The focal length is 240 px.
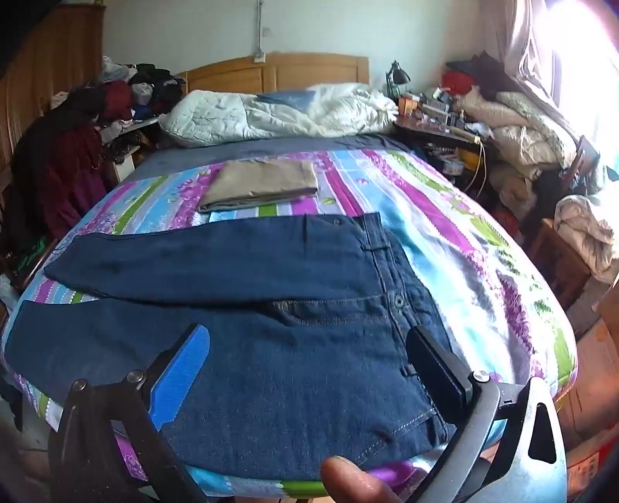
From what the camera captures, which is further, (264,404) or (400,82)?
(400,82)

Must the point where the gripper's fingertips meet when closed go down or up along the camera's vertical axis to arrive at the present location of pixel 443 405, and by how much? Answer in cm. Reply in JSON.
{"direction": "down", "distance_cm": 1.9}

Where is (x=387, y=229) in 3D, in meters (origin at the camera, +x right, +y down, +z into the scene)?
(0.167, -0.057, 0.482)

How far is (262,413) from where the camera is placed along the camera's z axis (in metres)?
0.21

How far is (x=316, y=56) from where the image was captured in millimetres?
1203

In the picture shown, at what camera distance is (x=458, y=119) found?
1.11 m

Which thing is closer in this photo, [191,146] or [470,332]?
[470,332]

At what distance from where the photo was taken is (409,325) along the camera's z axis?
11.66 inches

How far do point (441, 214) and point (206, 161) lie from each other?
2.910 ft

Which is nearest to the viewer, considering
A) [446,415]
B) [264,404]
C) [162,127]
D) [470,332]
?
[446,415]

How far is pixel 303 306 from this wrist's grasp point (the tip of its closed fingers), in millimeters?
201

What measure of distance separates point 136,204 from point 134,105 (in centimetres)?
105.1

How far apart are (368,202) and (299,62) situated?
137.6 cm

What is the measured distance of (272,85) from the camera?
51.76 inches

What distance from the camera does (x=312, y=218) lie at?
0.50m

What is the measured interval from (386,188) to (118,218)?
2.677ft

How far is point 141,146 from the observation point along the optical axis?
1.09 m

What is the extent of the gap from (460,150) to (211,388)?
63.35 inches

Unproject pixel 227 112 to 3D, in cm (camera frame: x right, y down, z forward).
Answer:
(-43.9, -78.7, 107.0)

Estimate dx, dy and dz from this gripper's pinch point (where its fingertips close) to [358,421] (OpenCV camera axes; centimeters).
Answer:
(5.1, 13.5, 7.1)

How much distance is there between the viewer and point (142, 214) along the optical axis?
1.854ft

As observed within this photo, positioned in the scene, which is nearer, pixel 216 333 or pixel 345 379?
pixel 345 379

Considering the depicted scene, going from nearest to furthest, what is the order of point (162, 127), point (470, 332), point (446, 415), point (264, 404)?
point (446, 415)
point (264, 404)
point (470, 332)
point (162, 127)

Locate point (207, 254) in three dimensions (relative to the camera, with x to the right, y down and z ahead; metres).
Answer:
(-0.185, -0.004, 0.413)

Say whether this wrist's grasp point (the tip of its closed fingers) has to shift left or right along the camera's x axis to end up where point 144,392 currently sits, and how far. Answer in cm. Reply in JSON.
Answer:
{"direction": "left", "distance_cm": 5.6}

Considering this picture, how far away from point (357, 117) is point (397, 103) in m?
0.50

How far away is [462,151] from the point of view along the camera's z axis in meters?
1.14
